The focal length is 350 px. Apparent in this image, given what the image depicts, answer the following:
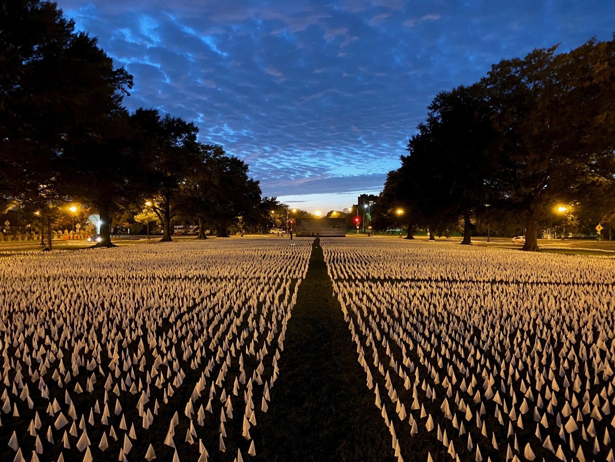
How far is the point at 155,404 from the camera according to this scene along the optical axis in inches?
121

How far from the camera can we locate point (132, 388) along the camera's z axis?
11.3 feet

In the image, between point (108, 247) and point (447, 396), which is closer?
point (447, 396)

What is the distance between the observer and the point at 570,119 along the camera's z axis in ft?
60.3

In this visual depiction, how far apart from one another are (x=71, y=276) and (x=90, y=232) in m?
61.1

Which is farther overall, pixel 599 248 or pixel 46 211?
pixel 599 248

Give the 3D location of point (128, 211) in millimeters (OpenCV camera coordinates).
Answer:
(-19096, -2033, 37688)

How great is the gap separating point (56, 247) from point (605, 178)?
39.1m

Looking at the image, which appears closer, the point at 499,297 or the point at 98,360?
the point at 98,360

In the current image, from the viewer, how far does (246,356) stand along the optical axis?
14.8 ft

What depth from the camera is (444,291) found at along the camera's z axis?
28.8ft

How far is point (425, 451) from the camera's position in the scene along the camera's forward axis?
102 inches

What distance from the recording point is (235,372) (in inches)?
158

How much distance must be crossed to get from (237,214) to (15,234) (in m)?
26.3

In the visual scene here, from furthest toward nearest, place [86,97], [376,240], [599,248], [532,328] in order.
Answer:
[376,240]
[599,248]
[86,97]
[532,328]

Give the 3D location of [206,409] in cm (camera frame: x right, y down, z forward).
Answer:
(-90, 159, 314)

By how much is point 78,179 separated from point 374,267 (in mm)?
16164

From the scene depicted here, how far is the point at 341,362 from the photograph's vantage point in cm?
429

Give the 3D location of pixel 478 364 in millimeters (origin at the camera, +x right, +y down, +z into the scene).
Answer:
(1988, 1548, 4117)

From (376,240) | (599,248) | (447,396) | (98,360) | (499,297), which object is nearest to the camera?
(447,396)

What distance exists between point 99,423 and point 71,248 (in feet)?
92.4

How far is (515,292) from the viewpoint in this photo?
849cm

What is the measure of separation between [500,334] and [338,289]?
14.7ft
